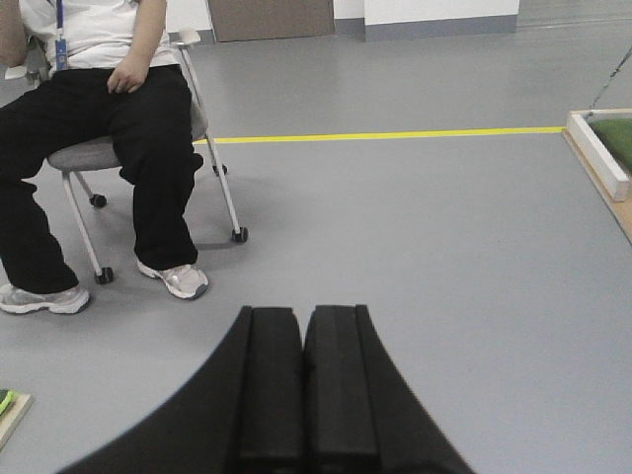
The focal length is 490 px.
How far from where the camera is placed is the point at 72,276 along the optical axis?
1424 millimetres

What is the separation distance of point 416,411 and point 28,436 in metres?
1.287

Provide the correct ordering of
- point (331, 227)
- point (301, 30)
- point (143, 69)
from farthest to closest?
1. point (301, 30)
2. point (331, 227)
3. point (143, 69)

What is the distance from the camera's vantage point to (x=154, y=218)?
4.251 ft

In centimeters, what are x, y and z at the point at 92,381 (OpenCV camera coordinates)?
(-52.7, 41.4, 121.0)

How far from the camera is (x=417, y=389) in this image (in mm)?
1104

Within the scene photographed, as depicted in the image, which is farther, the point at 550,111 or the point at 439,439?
the point at 550,111

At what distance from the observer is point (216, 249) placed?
1.598 meters

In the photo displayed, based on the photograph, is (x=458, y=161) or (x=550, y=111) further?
(x=550, y=111)

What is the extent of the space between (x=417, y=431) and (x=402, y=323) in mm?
1214

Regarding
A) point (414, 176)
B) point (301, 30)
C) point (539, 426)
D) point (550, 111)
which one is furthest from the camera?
point (301, 30)

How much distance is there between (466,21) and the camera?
319.4 centimetres

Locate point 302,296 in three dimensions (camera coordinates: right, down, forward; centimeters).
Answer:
(-1.2, 23.5, 137.5)

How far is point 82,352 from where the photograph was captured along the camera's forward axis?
4.254ft

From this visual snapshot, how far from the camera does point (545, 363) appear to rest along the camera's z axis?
1110 millimetres

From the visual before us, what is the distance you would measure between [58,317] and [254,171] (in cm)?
90.9

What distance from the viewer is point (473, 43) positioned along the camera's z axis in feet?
10.062

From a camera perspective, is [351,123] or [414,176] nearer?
[414,176]

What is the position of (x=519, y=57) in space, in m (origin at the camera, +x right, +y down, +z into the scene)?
(1.196, -0.874, 2.780)

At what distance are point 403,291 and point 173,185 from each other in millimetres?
677

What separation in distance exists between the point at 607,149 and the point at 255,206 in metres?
1.271

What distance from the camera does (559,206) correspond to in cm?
158.7

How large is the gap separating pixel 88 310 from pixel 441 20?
280.1cm
